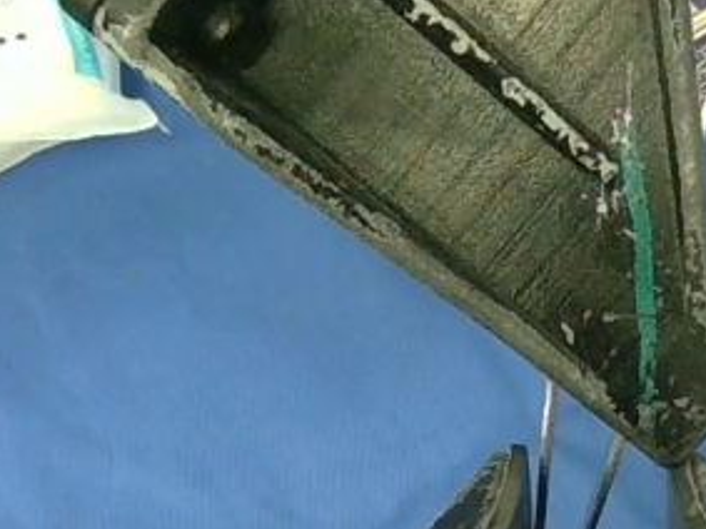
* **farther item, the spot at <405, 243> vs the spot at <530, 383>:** spot at <530, 383>
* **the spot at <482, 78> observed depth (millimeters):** 126
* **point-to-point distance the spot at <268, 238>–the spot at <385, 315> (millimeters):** 45
